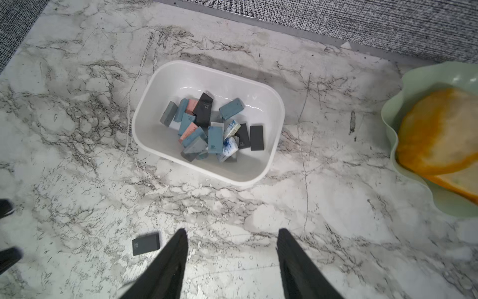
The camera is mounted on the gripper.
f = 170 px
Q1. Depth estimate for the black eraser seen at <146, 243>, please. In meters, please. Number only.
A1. 0.302

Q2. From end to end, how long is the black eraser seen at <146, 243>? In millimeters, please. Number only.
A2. 50

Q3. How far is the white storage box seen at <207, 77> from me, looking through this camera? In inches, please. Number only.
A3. 12.7

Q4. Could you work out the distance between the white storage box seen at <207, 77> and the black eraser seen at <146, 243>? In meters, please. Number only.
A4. 0.307

